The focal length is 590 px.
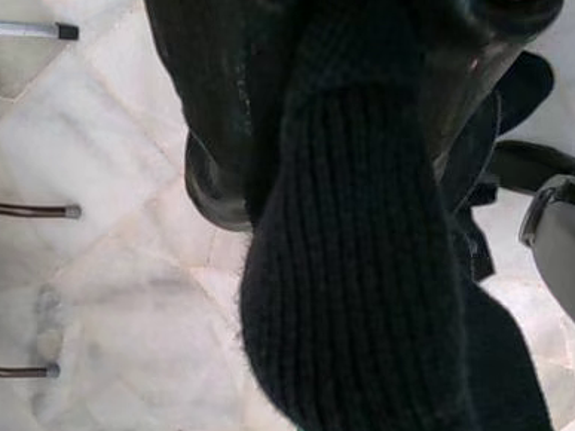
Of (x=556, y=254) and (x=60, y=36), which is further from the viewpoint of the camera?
(x=60, y=36)

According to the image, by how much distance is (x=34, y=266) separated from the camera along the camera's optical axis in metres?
1.097

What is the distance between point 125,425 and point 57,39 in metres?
0.751

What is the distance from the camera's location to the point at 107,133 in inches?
38.11

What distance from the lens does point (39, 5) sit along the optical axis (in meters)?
0.931

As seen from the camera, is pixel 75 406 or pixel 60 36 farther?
pixel 75 406

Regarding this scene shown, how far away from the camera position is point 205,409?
1.104 metres

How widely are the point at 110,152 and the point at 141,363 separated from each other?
0.410 meters

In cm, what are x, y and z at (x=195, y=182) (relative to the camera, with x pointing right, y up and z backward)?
(-1.5, 0.5, -9.8)

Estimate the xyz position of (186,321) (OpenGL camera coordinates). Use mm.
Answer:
(-182, -192, -1046)

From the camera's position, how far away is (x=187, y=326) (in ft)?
3.441

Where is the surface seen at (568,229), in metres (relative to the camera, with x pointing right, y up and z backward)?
(0.194, -0.010, -0.411)

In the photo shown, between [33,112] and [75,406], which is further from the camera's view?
[75,406]

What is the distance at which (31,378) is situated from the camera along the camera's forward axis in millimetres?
1163

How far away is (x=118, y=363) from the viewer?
1.128 m

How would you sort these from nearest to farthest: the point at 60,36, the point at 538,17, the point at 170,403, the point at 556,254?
the point at 538,17 < the point at 556,254 < the point at 60,36 < the point at 170,403

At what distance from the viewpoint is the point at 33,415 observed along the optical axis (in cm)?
125.0

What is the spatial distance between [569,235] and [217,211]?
36.7 cm

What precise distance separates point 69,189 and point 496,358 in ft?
3.279

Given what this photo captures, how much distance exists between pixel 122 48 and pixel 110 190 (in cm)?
23.2

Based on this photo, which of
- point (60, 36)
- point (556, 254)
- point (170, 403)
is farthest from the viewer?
point (170, 403)

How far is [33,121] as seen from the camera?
991 millimetres

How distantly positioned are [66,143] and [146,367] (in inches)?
17.37
